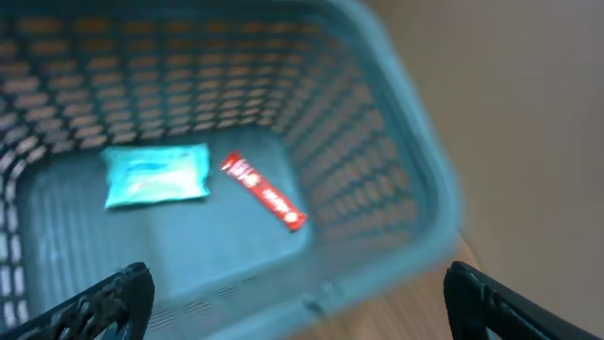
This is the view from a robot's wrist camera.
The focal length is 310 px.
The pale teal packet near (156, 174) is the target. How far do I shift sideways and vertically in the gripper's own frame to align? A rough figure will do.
20 centimetres to the left, then 11 centimetres down.
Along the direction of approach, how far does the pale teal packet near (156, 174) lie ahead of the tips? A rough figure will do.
Around 30 centimetres.
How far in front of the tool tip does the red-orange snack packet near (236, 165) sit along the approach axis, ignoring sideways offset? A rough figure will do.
Around 37 centimetres.
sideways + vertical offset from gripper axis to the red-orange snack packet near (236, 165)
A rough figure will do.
10 centimetres to the left, then 13 centimetres down.
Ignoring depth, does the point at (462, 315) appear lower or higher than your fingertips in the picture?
Lower.
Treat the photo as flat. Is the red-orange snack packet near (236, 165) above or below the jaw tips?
Above.
